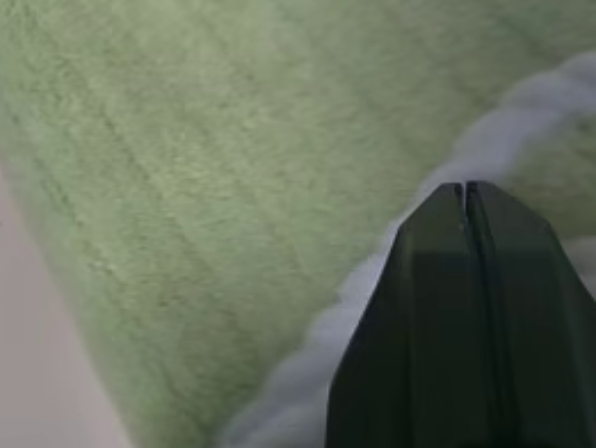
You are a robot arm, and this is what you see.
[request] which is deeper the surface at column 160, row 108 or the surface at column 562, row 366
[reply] The surface at column 160, row 108.
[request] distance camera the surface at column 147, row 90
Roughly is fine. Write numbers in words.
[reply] Eighteen centimetres.
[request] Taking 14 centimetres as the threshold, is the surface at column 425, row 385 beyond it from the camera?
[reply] No.
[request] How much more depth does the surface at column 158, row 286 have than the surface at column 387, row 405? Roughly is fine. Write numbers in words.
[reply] Seven centimetres.
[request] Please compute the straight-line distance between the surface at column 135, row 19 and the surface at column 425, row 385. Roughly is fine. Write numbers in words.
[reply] Twelve centimetres.
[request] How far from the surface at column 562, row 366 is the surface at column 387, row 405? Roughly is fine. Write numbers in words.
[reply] Two centimetres.
